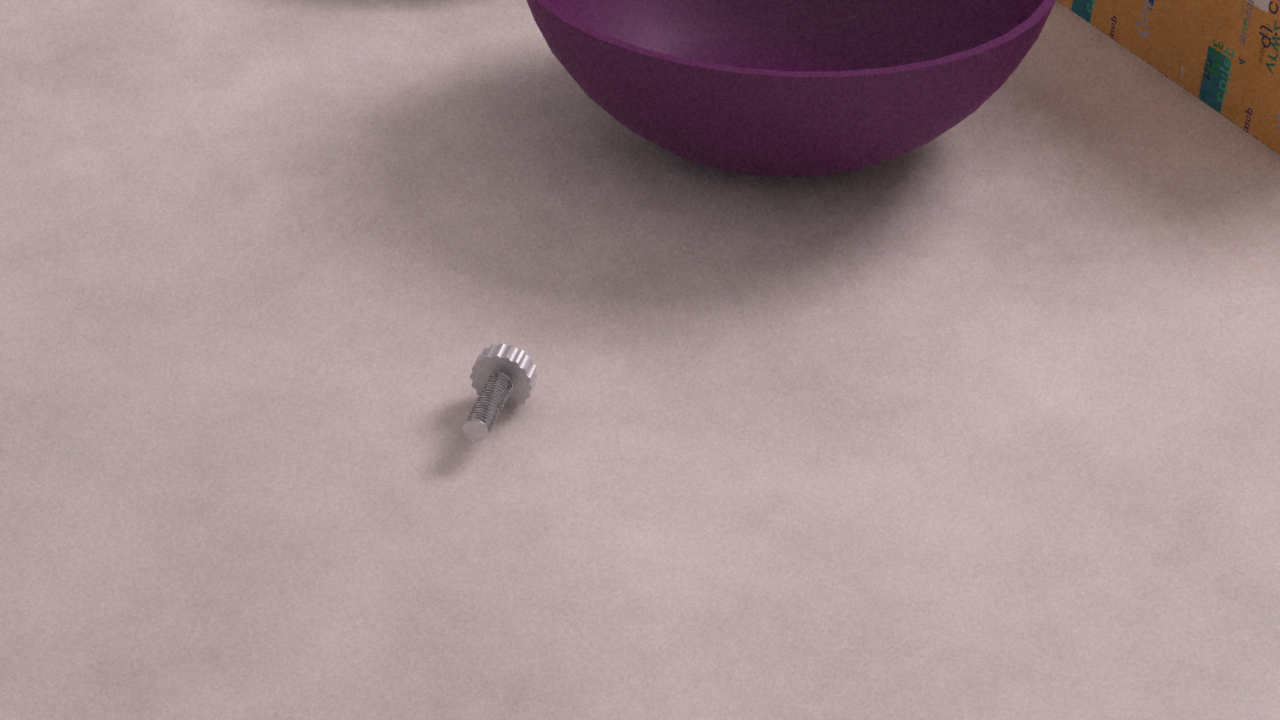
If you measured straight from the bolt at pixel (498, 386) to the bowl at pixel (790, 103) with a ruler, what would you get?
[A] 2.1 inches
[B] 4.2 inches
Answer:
B
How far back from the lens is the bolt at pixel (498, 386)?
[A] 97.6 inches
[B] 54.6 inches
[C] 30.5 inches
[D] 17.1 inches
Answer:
D
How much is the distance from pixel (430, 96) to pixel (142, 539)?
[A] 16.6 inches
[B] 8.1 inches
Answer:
B
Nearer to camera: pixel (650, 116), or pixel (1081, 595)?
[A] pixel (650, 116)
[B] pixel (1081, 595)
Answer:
B
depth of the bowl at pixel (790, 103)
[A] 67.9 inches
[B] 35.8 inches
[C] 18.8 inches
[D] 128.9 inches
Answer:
C
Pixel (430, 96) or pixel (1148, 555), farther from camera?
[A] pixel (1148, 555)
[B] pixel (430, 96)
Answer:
B
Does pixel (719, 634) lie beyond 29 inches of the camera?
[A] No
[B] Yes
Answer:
A
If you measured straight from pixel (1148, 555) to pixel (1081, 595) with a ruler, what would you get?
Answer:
0.8 inches
